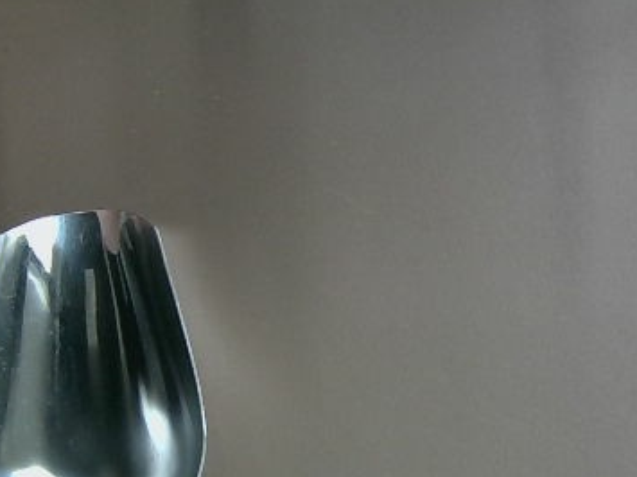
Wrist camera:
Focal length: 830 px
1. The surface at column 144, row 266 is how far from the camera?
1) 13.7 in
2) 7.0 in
1) 13.7 in
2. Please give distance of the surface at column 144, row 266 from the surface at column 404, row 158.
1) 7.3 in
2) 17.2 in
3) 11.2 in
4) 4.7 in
4) 4.7 in
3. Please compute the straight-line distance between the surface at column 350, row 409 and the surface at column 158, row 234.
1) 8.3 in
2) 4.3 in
2) 4.3 in
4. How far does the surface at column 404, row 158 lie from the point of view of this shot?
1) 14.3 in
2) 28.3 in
1) 14.3 in
